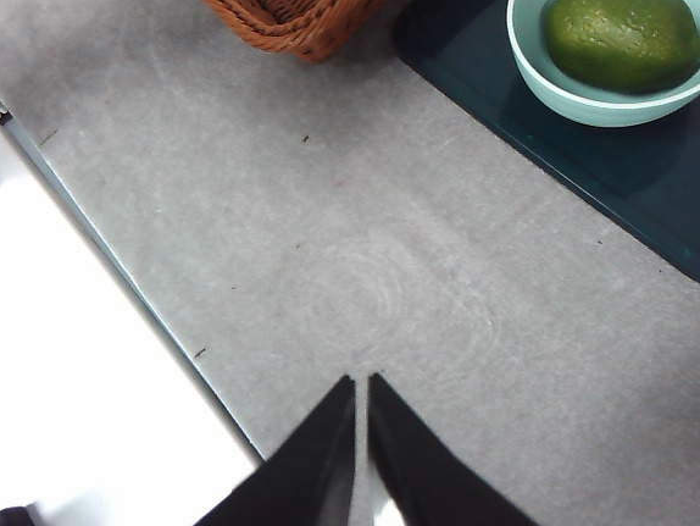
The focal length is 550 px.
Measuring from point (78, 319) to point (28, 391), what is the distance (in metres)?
0.056

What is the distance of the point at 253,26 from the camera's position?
0.338m

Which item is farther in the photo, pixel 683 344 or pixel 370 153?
pixel 370 153

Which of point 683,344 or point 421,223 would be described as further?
point 421,223

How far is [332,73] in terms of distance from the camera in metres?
0.390

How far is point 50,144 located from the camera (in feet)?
1.421

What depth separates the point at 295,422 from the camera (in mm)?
326

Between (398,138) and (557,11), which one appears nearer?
(557,11)

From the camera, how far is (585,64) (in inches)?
11.95

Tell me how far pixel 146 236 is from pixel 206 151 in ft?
0.239

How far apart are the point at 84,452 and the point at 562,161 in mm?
345

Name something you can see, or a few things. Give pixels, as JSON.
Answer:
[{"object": "teal bowl", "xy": [543, 75]}]

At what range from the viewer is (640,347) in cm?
29.3

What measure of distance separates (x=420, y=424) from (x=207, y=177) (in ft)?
1.068

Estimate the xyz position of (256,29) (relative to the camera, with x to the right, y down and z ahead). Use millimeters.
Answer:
(-57, -142, 337)

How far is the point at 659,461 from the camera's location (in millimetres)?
276

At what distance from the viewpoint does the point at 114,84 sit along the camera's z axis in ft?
1.427

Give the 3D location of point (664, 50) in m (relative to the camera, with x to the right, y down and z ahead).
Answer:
(0.163, -0.110, 0.283)
